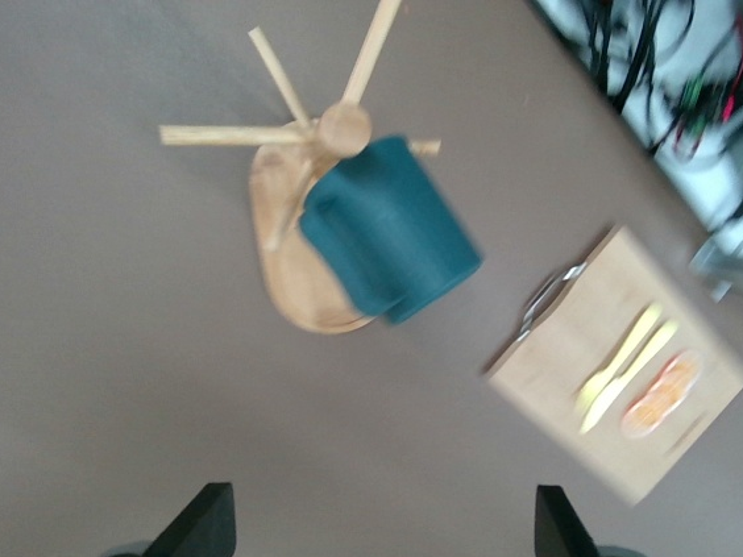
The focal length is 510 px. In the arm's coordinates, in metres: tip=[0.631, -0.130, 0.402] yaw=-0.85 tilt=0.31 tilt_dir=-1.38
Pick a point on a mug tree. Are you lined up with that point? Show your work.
Mug tree: pixel (302, 271)
Spot straight below the gripper: (305, 295)
Error right in the image ≈ -0.001 m
Error up in the image ≈ 0.025 m
Image right, in the arm's axes = (cos(yaw), sin(yaw)) = (cos(-0.85), sin(-0.85)) = (0.660, -0.751)
Image up, in the arm's axes = (-sin(yaw), cos(yaw)) = (0.751, 0.660)
Move = error right · image right + error up · image up = -0.001 · (0.660, -0.751) + 0.025 · (0.751, 0.660) = (0.018, 0.017) m
Target = tip + move = (0.631, -0.130) + (0.018, 0.017) = (0.649, -0.113) m
Distance to move = √(0.018² + 0.017²) = 0.025 m
Lined up (within 0.02 m)? 0.025 ≥ 0.02, so no
